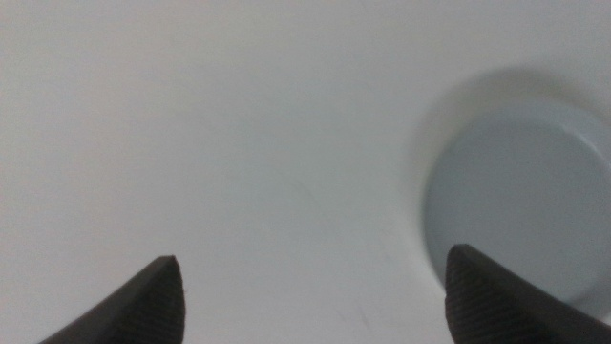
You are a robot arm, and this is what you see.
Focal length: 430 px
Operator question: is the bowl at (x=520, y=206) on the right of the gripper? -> Yes.
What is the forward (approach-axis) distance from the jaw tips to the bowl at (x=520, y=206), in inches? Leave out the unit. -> 8.5
